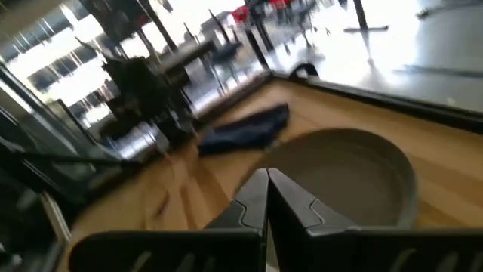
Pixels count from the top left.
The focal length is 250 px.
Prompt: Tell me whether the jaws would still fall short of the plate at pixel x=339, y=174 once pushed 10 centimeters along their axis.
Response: Yes

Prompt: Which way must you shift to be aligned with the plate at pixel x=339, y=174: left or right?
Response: Right

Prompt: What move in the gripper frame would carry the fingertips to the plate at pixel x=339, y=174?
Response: 13.3 centimeters right, then 12.6 centimeters down, then 23.1 centimeters forward

